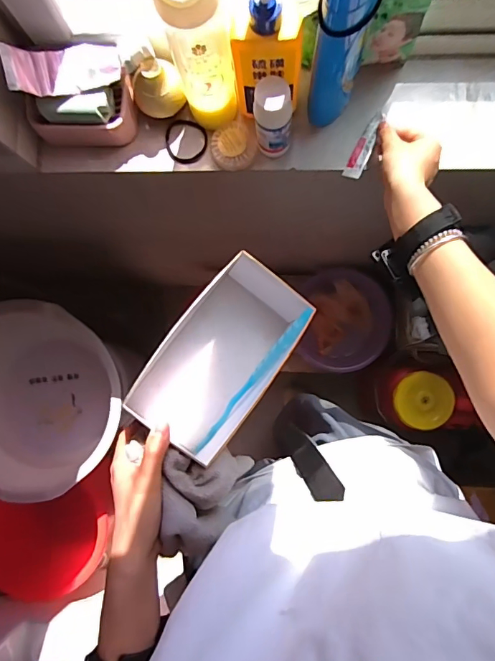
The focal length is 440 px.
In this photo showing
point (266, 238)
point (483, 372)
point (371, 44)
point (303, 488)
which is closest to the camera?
point (483, 372)

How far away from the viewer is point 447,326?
1.291 ft

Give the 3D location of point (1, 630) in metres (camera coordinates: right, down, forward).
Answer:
(-0.588, 0.719, 1.033)

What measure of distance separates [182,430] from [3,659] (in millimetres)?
927

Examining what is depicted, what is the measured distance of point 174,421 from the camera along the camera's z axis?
1.478 feet

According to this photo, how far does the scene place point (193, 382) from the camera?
0.46m

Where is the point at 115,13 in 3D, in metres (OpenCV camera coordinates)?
(-0.151, -0.362, 0.518)

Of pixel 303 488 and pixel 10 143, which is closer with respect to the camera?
pixel 303 488

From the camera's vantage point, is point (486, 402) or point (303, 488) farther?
point (303, 488)

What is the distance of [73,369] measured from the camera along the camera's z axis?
1.07 m

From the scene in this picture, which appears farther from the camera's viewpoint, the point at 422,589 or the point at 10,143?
the point at 10,143

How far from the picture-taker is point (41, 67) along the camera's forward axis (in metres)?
0.50

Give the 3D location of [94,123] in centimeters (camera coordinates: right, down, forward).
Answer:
(-18.1, -24.5, 53.1)

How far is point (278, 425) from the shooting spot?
132.6 cm

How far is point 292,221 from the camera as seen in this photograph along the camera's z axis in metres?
1.09

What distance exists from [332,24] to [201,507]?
0.44 m

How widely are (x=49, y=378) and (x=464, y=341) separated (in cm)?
97.5

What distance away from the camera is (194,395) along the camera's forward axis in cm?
45.8

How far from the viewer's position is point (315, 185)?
3.484 ft

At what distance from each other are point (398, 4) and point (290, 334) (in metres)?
0.34

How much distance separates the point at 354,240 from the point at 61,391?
0.81 metres

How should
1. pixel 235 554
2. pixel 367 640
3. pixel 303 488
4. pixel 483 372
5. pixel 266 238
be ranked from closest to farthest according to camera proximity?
1. pixel 367 640
2. pixel 235 554
3. pixel 483 372
4. pixel 303 488
5. pixel 266 238

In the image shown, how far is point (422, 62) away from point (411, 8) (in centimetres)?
10.6
